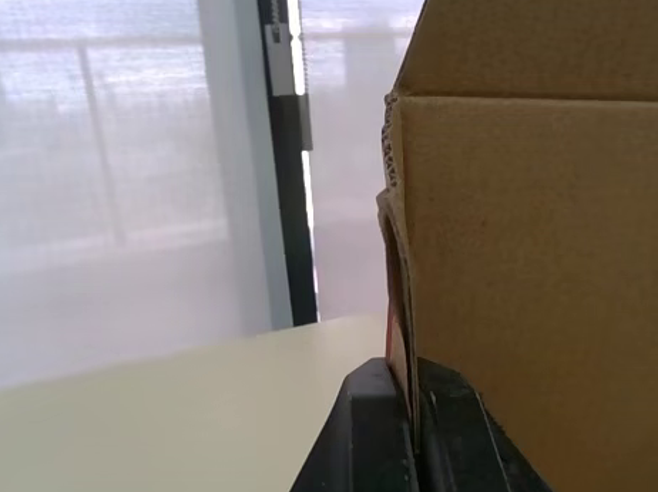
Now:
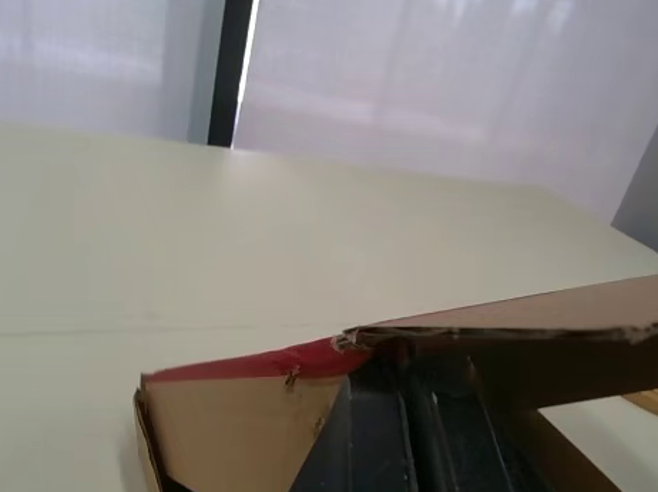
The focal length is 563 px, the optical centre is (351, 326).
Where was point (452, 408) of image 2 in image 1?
on the gripper
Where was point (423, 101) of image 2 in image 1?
hidden
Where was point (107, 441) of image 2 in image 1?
out of view
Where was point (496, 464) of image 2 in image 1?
on the gripper
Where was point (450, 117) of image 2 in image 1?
hidden
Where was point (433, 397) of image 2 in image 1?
on the gripper
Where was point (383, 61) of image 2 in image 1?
hidden
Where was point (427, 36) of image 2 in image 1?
hidden
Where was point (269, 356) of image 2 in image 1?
moved
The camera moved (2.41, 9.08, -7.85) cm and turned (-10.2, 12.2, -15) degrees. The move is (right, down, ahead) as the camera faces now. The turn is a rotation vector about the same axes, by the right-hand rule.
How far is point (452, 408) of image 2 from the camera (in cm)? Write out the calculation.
Match in image 1: it moves with the camera, so can't triangulate
Estimated depth ≈ 7.1 cm
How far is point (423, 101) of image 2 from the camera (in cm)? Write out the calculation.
Match in image 1: hidden, so can't triangulate
Estimated depth ≈ 90.2 cm
